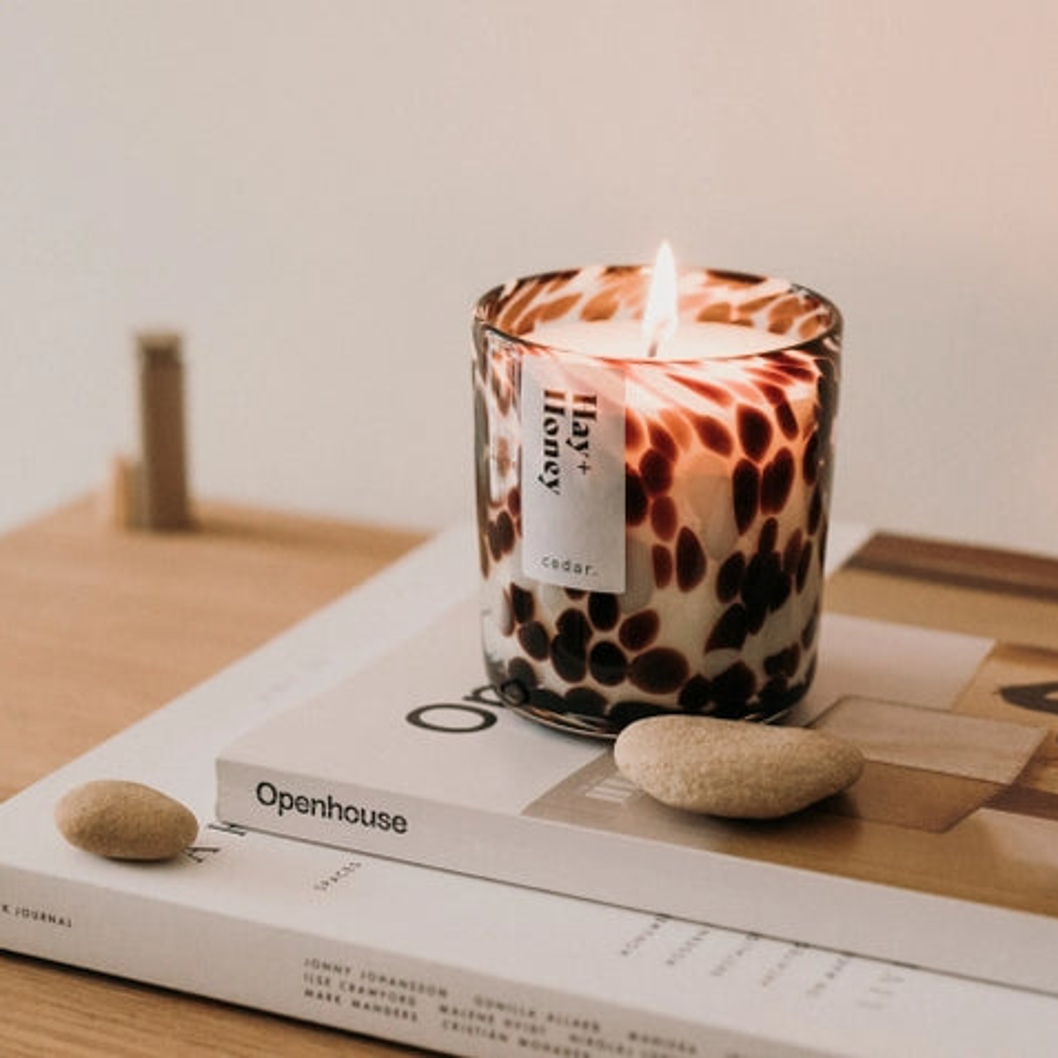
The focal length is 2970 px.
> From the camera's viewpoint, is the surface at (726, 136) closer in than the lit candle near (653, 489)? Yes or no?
No
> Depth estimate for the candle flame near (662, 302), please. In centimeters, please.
66.3 cm
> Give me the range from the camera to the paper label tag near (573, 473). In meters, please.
0.623 m
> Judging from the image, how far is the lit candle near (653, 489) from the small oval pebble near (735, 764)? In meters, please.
0.062 m
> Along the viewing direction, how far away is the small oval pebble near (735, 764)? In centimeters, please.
59.5 cm
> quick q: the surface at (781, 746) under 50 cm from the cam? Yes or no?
No
